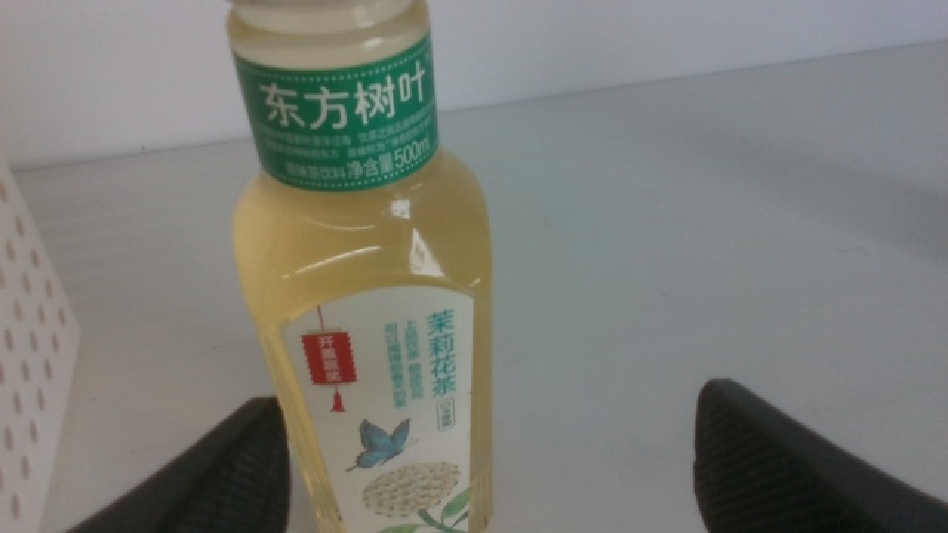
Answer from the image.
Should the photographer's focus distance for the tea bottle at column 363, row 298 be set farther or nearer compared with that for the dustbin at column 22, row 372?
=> nearer
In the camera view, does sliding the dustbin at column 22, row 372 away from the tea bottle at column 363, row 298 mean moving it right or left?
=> left
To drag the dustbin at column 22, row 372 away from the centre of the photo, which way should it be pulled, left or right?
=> left
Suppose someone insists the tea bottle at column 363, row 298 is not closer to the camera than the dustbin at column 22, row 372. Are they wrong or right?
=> wrong
